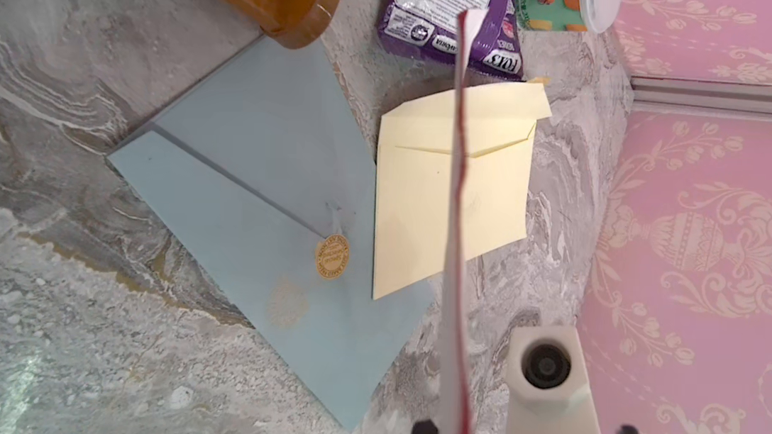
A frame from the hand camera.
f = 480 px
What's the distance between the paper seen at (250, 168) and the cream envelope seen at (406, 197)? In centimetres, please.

11.9 centimetres

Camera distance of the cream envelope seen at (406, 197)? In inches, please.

12.8 inches

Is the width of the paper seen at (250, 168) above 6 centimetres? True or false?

true

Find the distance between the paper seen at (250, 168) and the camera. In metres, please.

0.226 metres

